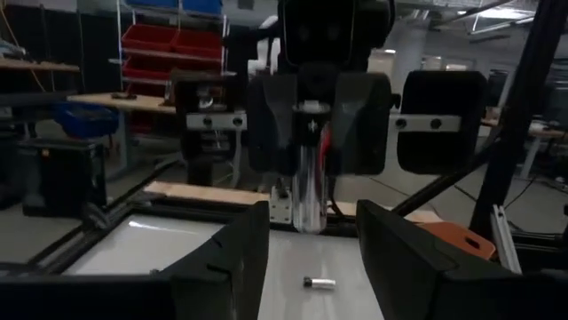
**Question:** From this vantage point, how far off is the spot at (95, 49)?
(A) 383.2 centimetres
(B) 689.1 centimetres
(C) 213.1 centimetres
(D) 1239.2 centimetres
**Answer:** (A)

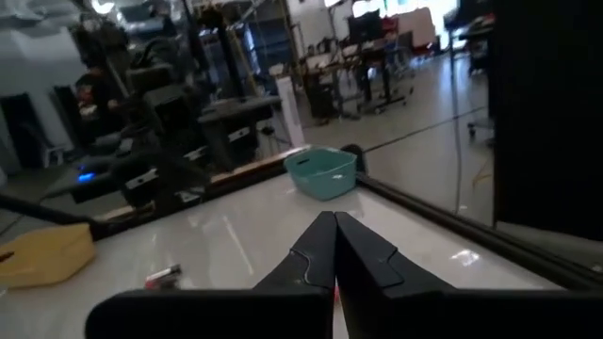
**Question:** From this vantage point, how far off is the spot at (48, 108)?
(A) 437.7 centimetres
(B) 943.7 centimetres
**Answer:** (A)

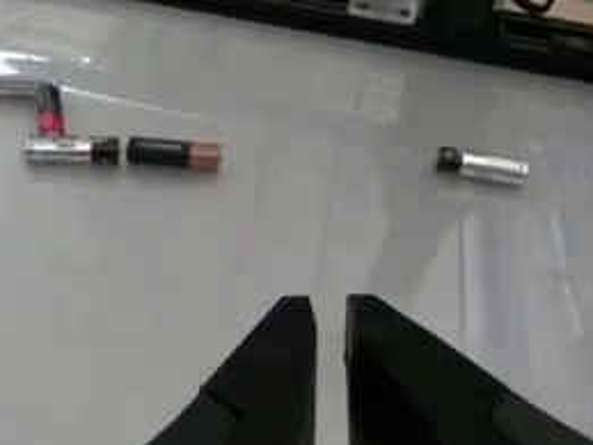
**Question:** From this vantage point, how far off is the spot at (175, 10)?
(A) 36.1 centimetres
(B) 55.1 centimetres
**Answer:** (B)

